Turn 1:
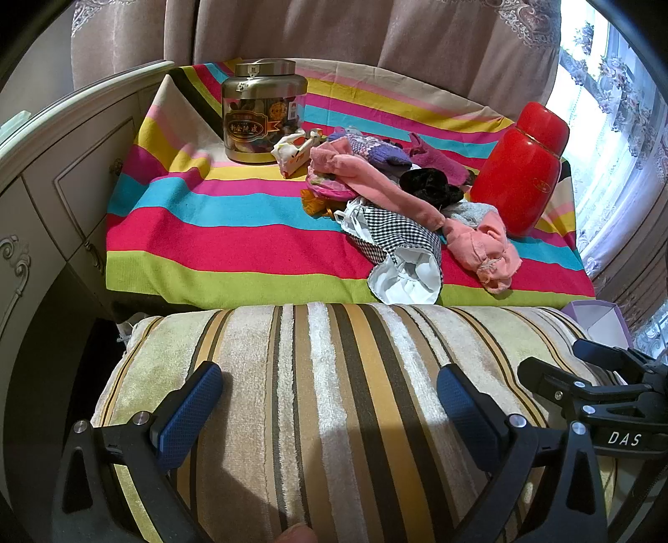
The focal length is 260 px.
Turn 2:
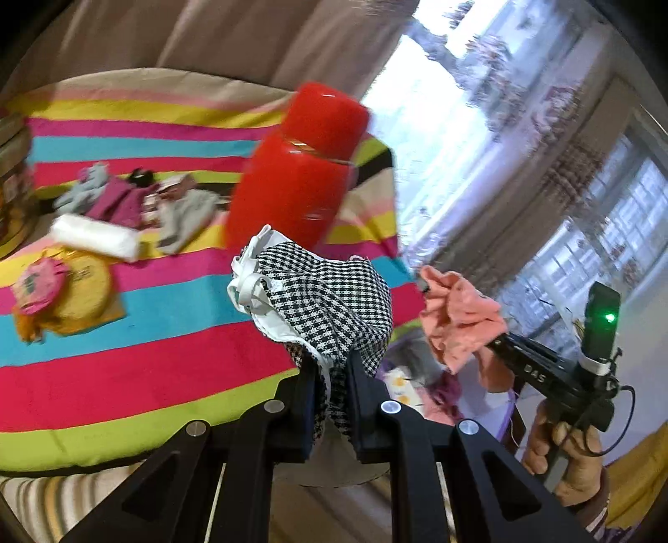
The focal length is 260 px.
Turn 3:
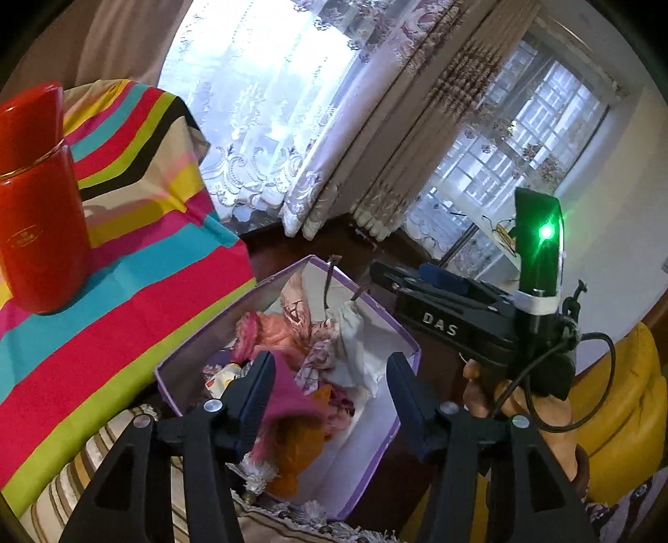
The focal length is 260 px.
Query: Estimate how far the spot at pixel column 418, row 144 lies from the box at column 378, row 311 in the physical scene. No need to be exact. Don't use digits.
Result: one hundred thirty-seven centimetres
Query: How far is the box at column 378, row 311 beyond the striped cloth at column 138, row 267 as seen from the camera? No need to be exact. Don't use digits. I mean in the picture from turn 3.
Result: sixteen centimetres
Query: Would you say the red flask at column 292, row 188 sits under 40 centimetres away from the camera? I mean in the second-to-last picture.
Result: yep
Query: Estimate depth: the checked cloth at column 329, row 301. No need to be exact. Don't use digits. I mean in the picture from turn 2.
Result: twelve centimetres
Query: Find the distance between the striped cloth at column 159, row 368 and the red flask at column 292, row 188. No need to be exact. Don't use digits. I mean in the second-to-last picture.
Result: twenty-one centimetres
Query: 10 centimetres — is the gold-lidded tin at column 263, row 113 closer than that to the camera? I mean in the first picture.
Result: nope
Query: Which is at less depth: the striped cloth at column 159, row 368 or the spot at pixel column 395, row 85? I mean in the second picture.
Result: the striped cloth at column 159, row 368
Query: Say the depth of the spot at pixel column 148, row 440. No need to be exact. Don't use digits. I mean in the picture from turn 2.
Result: fifteen centimetres
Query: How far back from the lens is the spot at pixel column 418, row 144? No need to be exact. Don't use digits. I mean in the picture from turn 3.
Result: one hundred thirty-three centimetres
